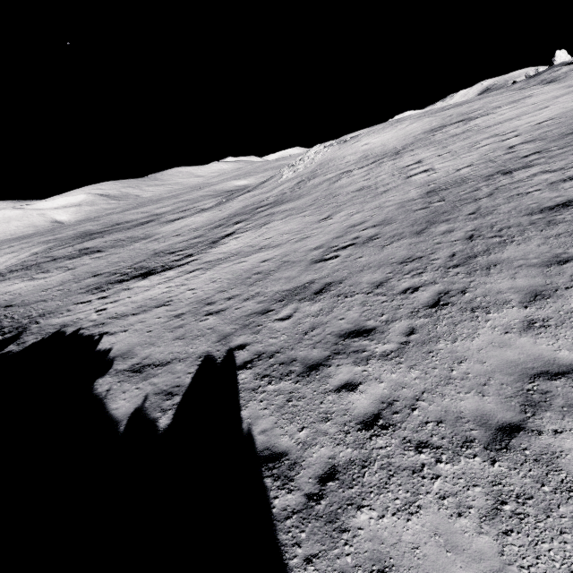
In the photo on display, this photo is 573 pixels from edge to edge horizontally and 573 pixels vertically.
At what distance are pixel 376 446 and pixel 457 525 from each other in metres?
1.55

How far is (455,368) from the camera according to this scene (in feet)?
20.5

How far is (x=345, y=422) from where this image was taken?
5980 mm

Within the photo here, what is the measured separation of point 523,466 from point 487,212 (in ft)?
33.8

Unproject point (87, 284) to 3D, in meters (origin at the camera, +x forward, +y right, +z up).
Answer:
(23.78, -16.54, 0.19)

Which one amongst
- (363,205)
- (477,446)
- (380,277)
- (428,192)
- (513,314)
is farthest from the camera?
(363,205)

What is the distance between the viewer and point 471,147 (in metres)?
20.1

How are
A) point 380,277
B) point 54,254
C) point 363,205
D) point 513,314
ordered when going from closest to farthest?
point 513,314
point 380,277
point 363,205
point 54,254

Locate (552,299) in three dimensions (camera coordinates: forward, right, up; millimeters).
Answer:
(6848, 6366, -310)

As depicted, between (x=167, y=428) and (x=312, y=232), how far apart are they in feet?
43.4

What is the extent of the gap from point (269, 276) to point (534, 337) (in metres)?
10.1

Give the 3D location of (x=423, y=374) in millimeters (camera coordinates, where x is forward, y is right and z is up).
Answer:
(6371, 3056, -1961)

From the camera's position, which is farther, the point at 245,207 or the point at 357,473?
the point at 245,207

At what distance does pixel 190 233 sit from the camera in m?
32.0

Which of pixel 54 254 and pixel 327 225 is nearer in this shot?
pixel 327 225

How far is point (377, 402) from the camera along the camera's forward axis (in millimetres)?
6148

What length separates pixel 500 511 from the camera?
4.01 m

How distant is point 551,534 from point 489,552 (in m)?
0.82

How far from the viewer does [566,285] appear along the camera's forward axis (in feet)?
23.2

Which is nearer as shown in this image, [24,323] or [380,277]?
[380,277]

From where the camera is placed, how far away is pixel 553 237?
8789 mm

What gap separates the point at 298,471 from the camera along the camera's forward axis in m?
5.40

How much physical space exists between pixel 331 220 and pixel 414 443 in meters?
14.7
